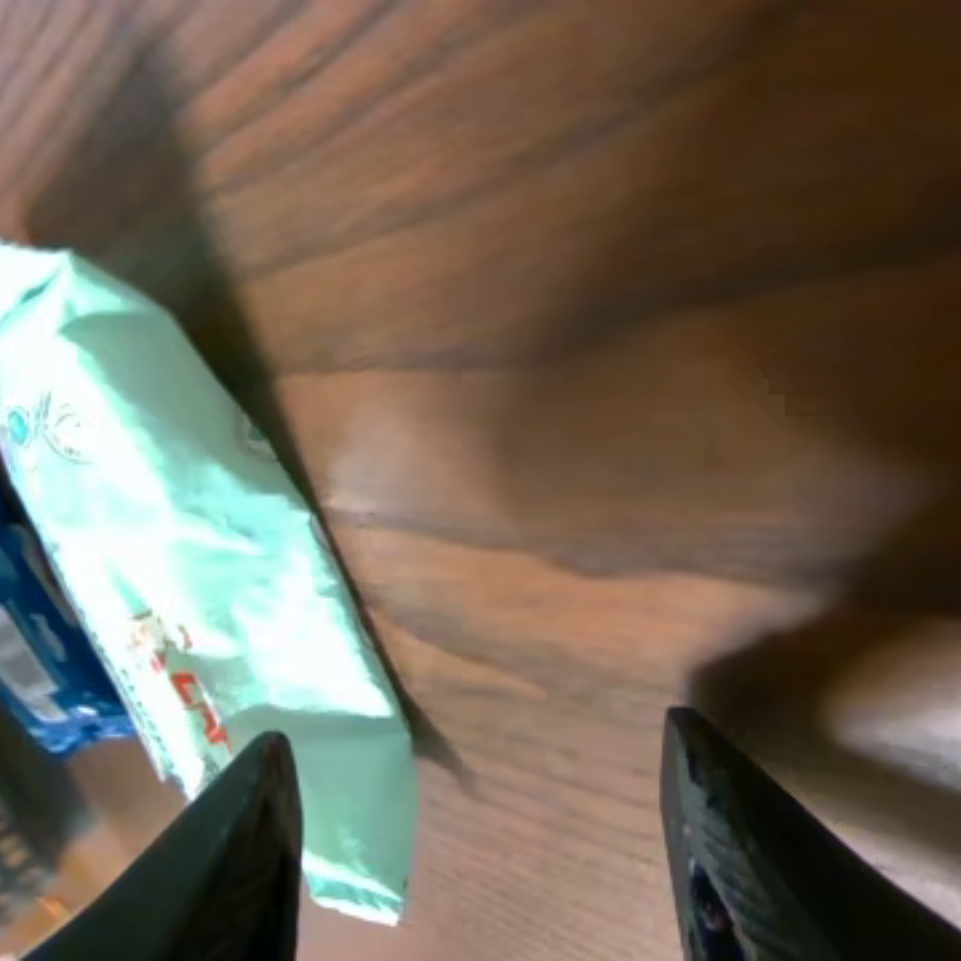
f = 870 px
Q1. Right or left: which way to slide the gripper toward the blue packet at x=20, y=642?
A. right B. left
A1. B

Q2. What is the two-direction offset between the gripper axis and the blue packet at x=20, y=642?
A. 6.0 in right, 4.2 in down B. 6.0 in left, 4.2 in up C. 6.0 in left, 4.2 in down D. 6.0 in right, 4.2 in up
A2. C

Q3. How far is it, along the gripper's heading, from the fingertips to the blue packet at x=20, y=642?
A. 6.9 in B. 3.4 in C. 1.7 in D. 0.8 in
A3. A

